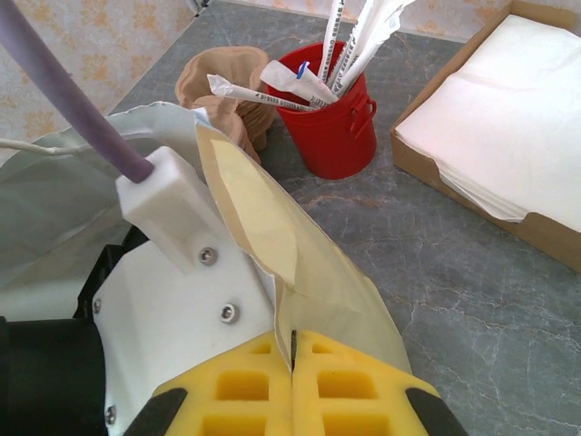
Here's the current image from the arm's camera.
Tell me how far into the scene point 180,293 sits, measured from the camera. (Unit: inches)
About 4 inches.
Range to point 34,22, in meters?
About 0.56 meters.
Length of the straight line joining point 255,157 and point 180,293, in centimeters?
About 30 centimeters.
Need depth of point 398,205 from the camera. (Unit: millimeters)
About 376 millimeters.
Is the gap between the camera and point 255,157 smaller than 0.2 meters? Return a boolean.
False
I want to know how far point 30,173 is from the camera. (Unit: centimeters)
About 14 centimeters.
